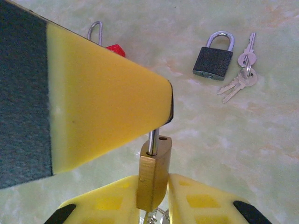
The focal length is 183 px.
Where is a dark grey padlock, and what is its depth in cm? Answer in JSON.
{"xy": [213, 61], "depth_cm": 17.8}
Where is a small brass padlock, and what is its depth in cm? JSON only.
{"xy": [154, 171], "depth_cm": 7.4}
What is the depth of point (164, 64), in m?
0.210
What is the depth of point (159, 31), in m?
0.223
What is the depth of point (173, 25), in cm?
21.9
